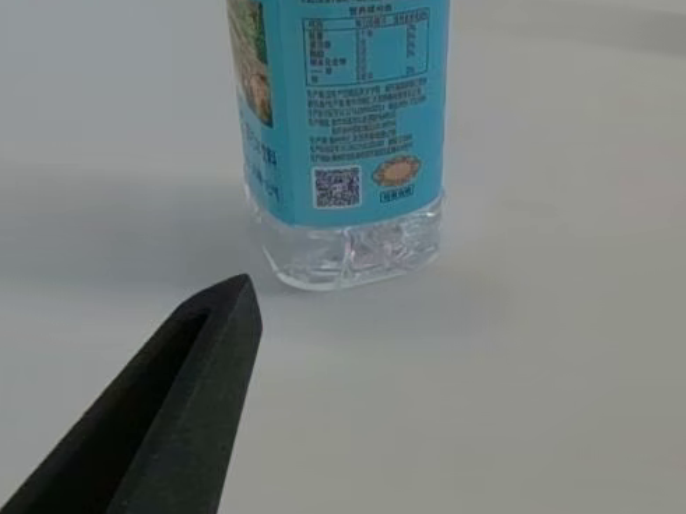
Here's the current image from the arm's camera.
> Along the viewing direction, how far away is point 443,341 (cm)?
27
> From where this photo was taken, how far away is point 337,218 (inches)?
11
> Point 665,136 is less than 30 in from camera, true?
yep
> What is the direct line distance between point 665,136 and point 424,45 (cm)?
16
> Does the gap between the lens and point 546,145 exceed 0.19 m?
yep
